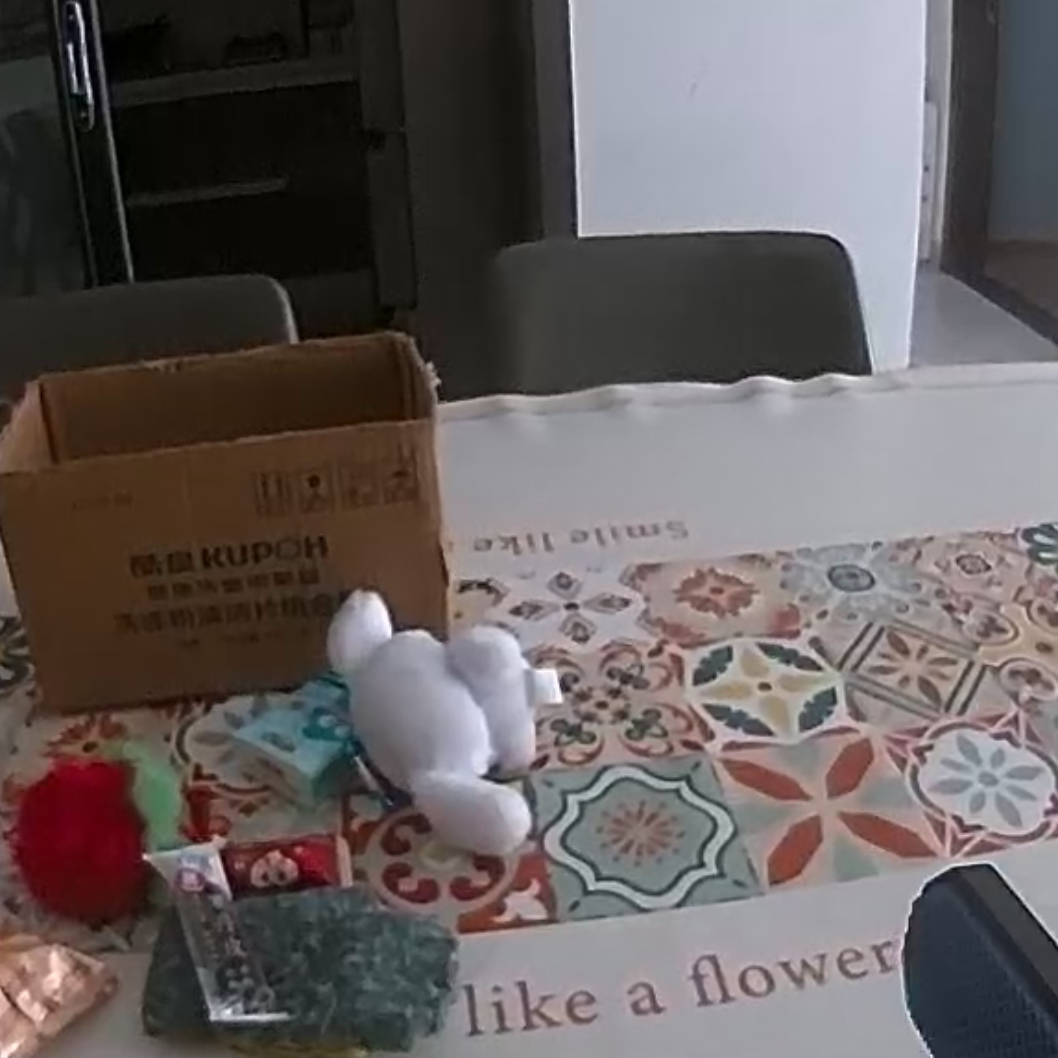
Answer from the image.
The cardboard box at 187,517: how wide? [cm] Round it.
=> 23 cm
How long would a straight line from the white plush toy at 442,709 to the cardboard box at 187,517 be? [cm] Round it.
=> 16 cm
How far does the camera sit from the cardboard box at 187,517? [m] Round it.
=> 0.56 m
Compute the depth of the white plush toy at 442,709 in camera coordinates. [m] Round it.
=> 0.52 m
